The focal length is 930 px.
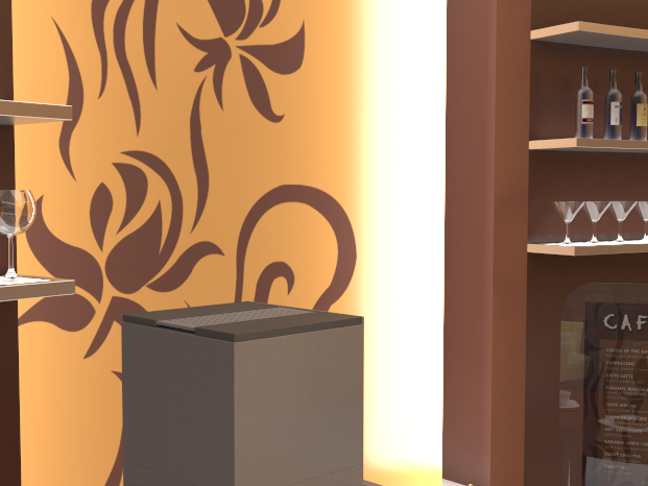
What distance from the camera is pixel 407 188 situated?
14.6ft

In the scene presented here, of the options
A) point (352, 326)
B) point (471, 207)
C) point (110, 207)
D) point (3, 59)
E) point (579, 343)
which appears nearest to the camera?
point (579, 343)

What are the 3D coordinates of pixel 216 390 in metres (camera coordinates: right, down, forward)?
(-0.14, 0.20, 1.23)

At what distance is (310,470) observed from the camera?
1.30 metres

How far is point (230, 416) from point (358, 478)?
27 centimetres

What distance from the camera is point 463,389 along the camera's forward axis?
5.13 meters

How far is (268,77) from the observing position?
3.88 meters

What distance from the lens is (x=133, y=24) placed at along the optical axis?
346 centimetres

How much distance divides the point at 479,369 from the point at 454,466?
60 centimetres

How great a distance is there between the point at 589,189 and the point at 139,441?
3.06 meters

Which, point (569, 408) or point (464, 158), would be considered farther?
point (464, 158)

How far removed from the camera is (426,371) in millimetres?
4600

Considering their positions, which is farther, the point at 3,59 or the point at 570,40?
the point at 570,40

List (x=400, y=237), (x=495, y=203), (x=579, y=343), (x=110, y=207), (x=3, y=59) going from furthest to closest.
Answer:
(x=400, y=237)
(x=495, y=203)
(x=110, y=207)
(x=3, y=59)
(x=579, y=343)

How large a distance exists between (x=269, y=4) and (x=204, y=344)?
2864 mm

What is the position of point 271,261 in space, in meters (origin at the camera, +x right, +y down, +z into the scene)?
(-0.22, 0.08, 3.93)

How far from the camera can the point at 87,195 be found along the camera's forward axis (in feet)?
11.0

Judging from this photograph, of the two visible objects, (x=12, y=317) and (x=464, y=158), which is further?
(x=464, y=158)

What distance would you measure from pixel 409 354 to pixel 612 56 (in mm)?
1646

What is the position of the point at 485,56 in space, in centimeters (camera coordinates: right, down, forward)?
(85, -99, 494)

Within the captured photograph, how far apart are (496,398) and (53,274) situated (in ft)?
6.39

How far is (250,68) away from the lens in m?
3.82

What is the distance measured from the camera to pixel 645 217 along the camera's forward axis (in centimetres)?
401
